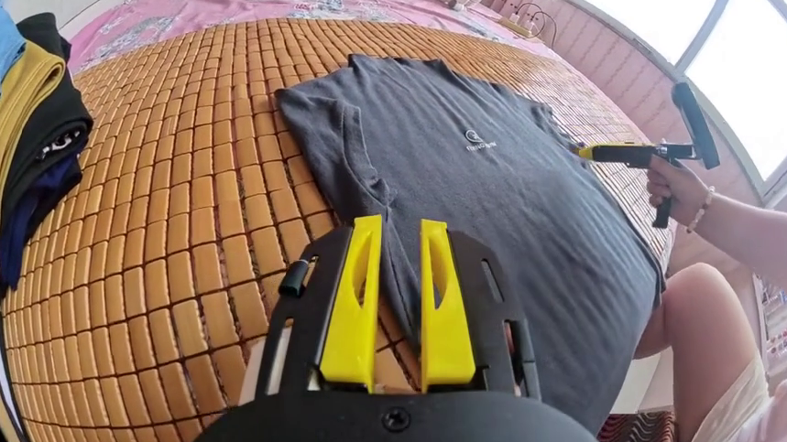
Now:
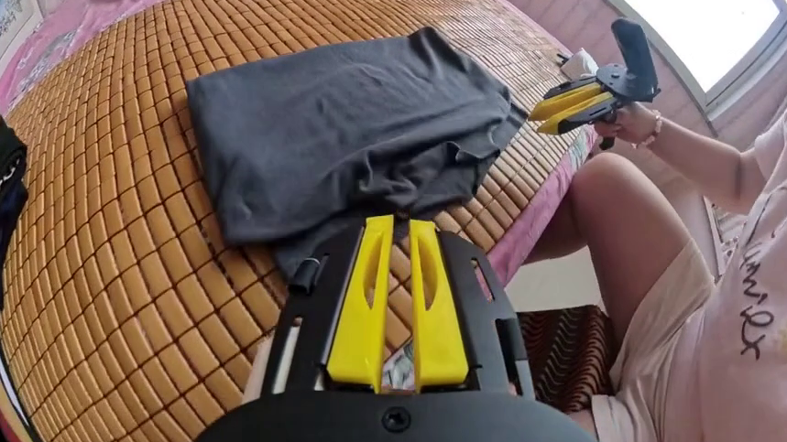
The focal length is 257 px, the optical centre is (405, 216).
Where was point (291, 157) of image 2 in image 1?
hidden
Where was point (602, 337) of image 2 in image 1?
[671, 441]
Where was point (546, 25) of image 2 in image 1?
[622, 106]
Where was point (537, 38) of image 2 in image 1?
[623, 126]
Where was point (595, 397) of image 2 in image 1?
out of view
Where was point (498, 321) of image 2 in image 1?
on the gripper
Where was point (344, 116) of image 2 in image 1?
[497, 205]
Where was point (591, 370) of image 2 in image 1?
out of view
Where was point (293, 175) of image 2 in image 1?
hidden
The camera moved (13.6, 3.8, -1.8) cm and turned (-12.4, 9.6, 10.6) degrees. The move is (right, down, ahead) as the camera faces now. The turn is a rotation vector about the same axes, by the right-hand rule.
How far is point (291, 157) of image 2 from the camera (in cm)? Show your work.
Match in image 1: hidden, so can't triangulate
Depth by eye ≈ 27.9 cm
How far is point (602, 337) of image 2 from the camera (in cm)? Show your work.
Match in image 1: (671, 441)
Lens distortion: too large to triangulate
Depth by eye ≈ 33.5 cm
